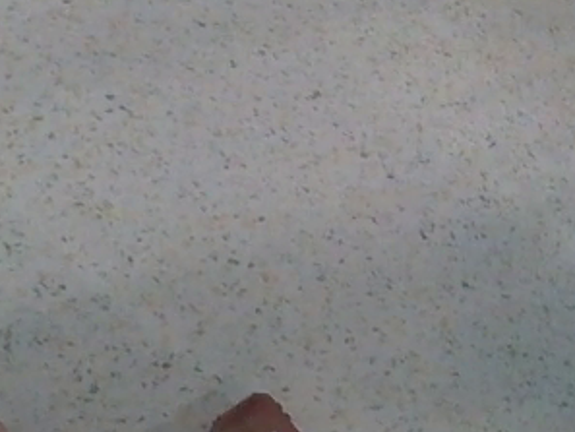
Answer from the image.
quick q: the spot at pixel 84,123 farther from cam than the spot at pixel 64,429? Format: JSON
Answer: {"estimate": true}
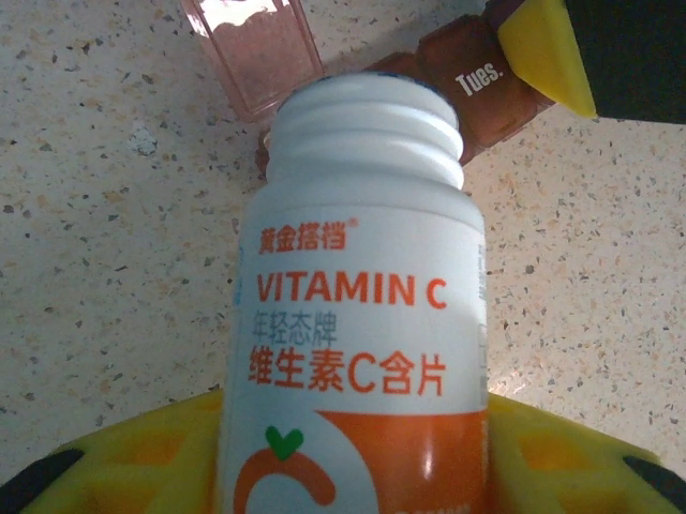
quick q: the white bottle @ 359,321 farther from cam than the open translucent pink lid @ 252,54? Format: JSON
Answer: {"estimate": false}
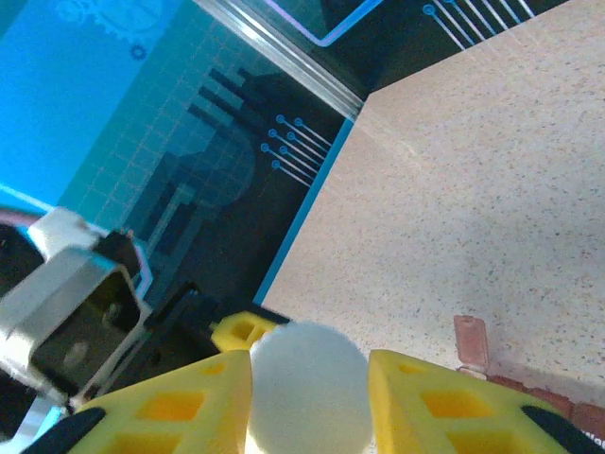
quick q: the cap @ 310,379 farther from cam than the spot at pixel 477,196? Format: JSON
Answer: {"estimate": false}
